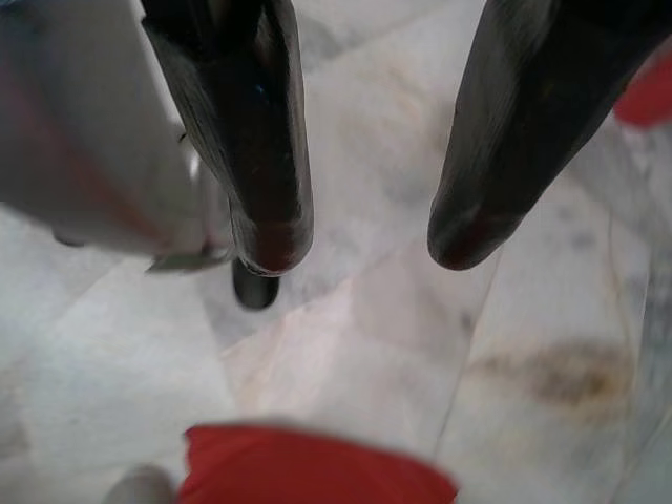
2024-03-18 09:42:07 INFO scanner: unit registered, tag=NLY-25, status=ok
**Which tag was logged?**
NLY-25

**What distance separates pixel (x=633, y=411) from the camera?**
619 millimeters

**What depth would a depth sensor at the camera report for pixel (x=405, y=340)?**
611 millimeters

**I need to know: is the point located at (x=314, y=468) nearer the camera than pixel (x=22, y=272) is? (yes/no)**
yes

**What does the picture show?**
Two dark gripper fingers hang over a pale, marble-like tiled floor, with a red item at the bottom edge and a blurry grey object on the left.

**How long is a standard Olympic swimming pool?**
A standard Olympic swimming pool is 50 metres long.

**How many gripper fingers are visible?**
Two.

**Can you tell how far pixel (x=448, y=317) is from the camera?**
618 millimeters

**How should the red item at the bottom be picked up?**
Gently pinch it by an edge.

